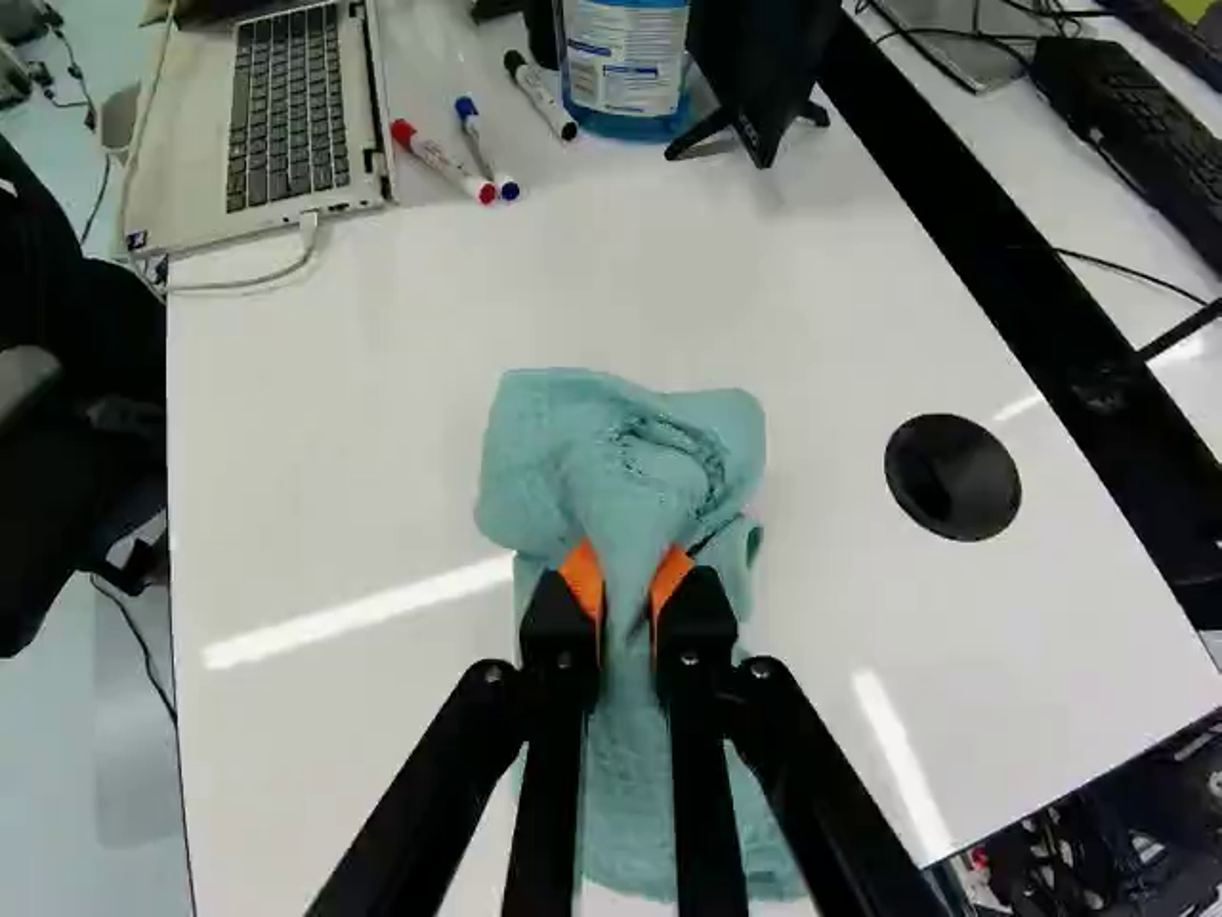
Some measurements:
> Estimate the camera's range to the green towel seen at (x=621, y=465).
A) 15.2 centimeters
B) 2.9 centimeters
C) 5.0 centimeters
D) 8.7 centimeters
A
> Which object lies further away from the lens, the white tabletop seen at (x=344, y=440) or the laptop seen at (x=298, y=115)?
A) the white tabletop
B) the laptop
B
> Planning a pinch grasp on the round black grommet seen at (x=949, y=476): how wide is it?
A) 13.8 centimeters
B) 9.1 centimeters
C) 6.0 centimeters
B
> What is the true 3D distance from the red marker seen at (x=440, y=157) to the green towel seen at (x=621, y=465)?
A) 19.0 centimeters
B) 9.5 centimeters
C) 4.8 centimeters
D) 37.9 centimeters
D
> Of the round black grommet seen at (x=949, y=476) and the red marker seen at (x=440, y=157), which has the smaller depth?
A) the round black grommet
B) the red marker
A
